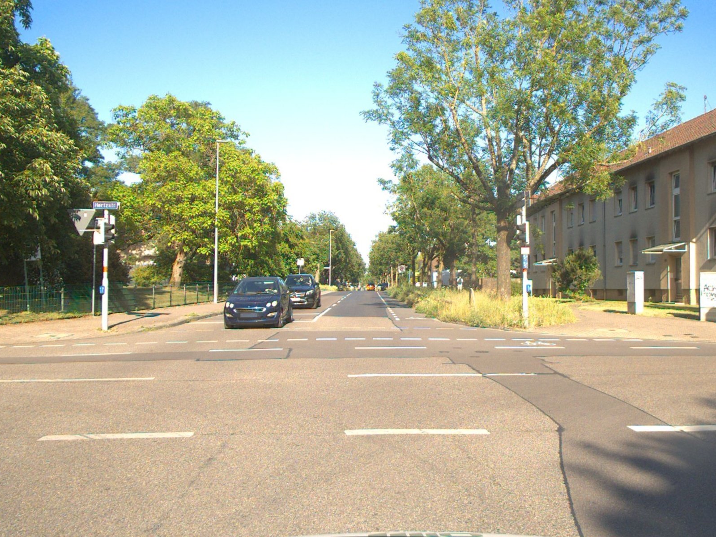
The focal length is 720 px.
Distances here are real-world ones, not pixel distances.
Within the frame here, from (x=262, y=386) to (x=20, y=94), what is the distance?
13579 mm

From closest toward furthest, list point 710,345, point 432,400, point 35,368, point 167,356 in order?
point 432,400, point 35,368, point 167,356, point 710,345

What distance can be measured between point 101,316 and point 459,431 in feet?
65.0

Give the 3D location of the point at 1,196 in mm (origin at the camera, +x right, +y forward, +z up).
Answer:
(-9051, 18743, 1737)

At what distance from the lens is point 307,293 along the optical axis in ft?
113

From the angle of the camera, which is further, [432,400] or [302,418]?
[432,400]

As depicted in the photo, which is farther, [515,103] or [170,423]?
[515,103]

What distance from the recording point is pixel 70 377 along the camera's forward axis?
11208mm

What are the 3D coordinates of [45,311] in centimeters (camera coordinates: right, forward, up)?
(-1000, 2360, -130)

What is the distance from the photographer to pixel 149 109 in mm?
41988

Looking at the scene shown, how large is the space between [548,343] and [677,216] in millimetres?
21499

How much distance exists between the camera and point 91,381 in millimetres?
10764

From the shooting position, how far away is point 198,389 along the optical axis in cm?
976

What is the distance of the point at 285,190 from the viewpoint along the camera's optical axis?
45449mm

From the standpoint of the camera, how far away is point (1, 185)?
1849 cm

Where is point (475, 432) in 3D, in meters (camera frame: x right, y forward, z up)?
(1.15, 7.05, -1.53)

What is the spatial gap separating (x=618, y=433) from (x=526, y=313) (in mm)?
14255

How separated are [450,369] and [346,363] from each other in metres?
1.93

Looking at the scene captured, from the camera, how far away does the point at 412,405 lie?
332 inches

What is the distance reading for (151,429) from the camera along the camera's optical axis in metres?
7.28

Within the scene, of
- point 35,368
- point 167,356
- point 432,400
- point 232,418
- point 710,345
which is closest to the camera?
point 232,418

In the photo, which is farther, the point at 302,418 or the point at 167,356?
the point at 167,356

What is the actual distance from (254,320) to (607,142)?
1459 cm
